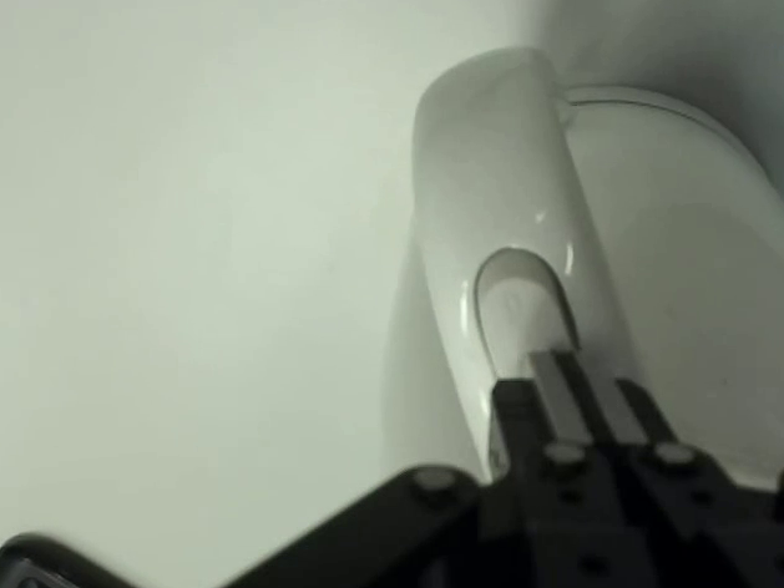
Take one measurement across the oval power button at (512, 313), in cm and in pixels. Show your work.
Actual size ≈ 1.8 cm
Edges: (478, 324), (565, 297)
Size in the image = √((565 − 478)² + (324 − 297)²) = 91 px
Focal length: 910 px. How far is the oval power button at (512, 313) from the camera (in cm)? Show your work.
Distance = focal length × actual size ÷ size in the image = 910 × 1.8 ÷ 91 = 18.0 cm
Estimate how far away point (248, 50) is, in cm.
38.7
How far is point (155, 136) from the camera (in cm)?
41.1
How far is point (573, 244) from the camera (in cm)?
18.7
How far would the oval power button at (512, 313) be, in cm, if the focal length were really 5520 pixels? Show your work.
Distance = focal length × actual size ÷ size in the image = 5520 × 1.8 ÷ 91 = 109.2 cm
